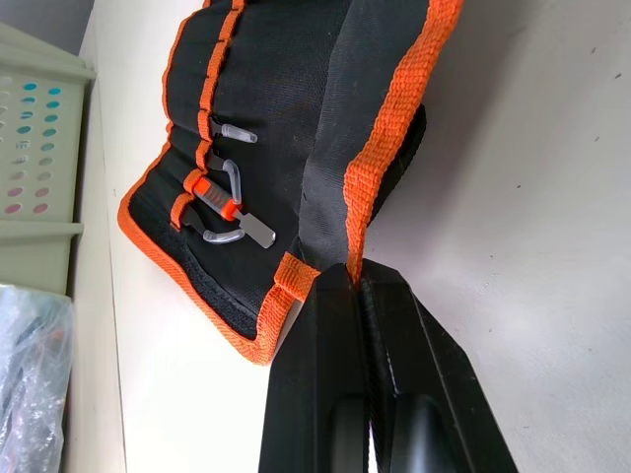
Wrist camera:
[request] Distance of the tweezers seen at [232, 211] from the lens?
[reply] Roughly 16.4 centimetres from the viewpoint.
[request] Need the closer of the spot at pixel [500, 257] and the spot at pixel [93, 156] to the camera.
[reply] That would be the spot at pixel [500, 257].
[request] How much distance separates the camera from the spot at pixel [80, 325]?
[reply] Depth: 33.7 centimetres.
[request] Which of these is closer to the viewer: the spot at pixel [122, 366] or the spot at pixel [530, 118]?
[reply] Should be the spot at pixel [530, 118].
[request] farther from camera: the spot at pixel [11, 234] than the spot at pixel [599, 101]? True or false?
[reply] True
